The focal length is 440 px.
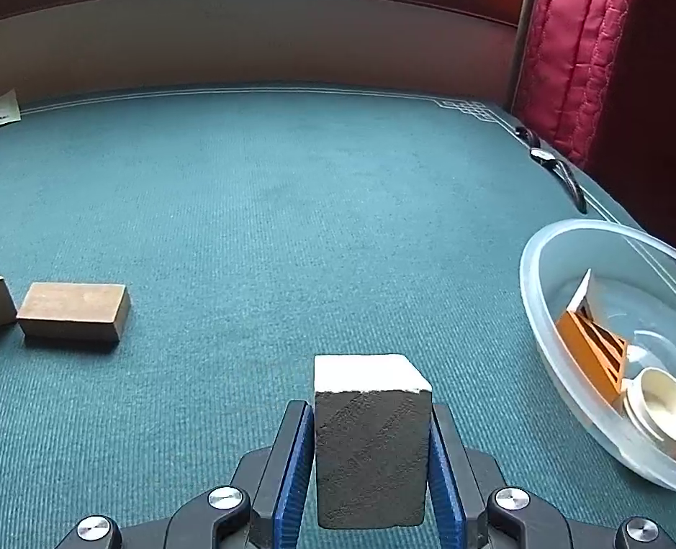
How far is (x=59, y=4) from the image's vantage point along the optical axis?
1.357ft

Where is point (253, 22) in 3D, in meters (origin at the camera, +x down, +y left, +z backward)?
(-0.332, 0.115, -0.509)

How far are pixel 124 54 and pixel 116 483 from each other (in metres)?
0.54

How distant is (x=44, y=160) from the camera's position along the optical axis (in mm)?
332

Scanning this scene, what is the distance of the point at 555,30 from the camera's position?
461mm

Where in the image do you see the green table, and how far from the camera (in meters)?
[221,243], 0.271 meters

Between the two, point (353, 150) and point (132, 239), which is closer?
point (132, 239)

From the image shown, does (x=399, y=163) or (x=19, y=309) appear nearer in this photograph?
(x=19, y=309)

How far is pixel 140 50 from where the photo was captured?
488 mm

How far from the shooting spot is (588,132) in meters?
0.45

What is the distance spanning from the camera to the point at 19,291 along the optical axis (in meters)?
0.22

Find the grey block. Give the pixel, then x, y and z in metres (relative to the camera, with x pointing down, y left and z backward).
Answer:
(372, 452), at (0.045, -0.008, -0.106)

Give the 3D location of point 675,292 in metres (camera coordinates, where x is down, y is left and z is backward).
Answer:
(0.011, -0.276, -0.287)

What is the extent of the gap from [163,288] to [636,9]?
1.737 feet

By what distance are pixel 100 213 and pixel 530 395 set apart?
0.30m

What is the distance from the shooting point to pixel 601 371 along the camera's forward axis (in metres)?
0.19

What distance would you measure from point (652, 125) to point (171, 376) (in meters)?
0.58

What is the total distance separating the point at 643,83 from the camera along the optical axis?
0.39m

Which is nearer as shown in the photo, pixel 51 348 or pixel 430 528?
pixel 430 528
